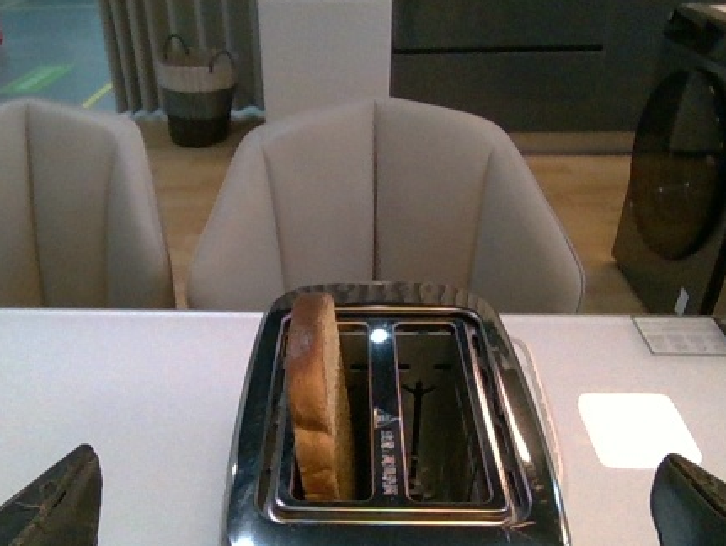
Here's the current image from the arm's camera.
- Need the closer of the surface at (66, 118) and the toaster at pixel (396, 492) to the camera.
- The toaster at pixel (396, 492) is in front.
- Which is more close to camera, the bread at pixel (317, 396) or the surface at (5, 297)?
- It's the bread at pixel (317, 396).
- distance from camera to the surface at (369, 262), in cm? A rough figure will do.
- Estimated at 92cm.
